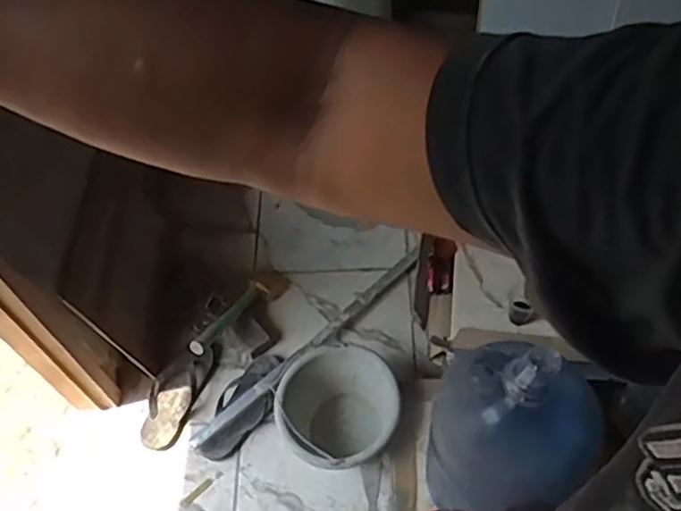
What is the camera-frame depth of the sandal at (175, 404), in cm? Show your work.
Edges: (215, 344), (157, 451)
Physical size parallel to the image plane ≈ 28.5 cm
Apparent size = sqrt((215 - 157)^2 + (451 - 344)^2) = 122 px
Focal length ≈ 680 px
Distance = focal length * physical size / apparent size = 680 * 28.5 / 122 = 158.9 cm
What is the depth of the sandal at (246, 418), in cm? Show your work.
Edges: (269, 354), (215, 461)
Physical size parallel to the image plane ≈ 27.0 cm
Apparent size = sqrt((269 - 215)^2 + (461 - 354)^2) = 120 px
Distance = focal length * physical size / apparent size = 680 * 27.0 / 120 = 153.0 cm
